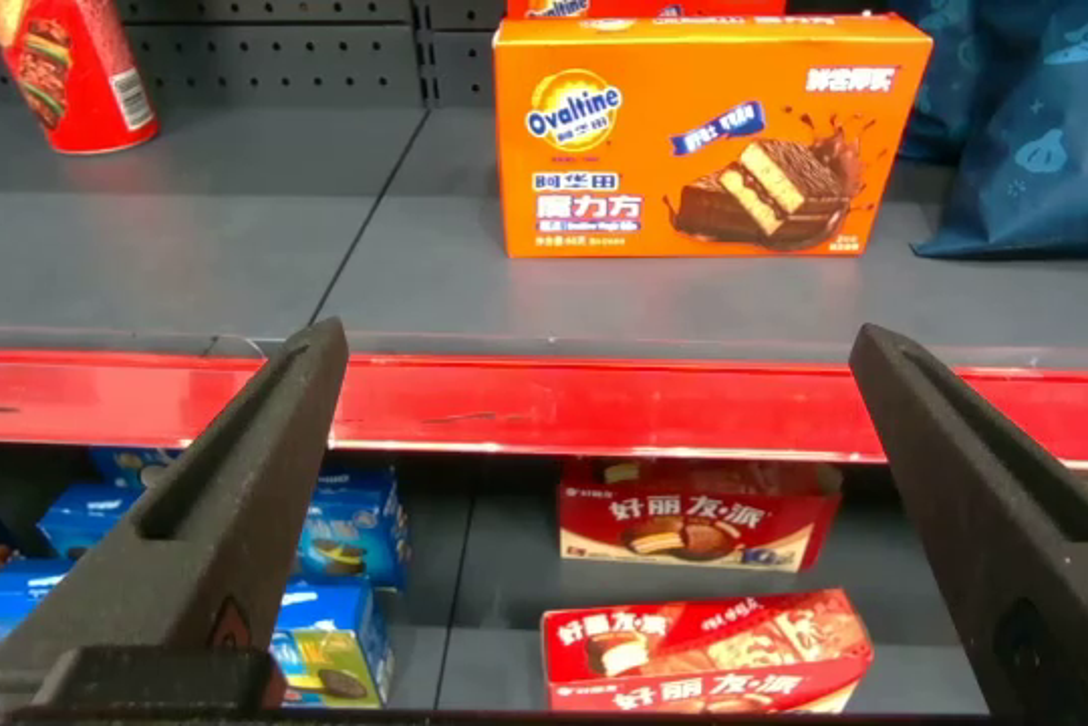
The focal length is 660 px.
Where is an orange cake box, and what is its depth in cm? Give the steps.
Pixel: (708, 134)
Endpoints: (498, 136), (899, 136)
Apparent span = 899 − 498 = 401 px
Physical span ≈ 17.0 cm
Distance = focal length × physical span ÷ apparent span = 660 × 17.0 ÷ 401 = 28.0 cm
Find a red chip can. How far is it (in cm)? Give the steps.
Pixel: (73, 69)
Endpoints: (19, 90), (126, 38)
Apparent span = √((126 − 19)² + (90 − 38)²) = 119 px
Physical span ≈ 6.9 cm
Distance = focal length × physical span ÷ apparent span = 660 × 6.9 ÷ 119 = 38.3 cm
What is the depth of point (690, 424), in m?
0.27
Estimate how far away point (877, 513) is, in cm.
69.2
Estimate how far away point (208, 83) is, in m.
0.49
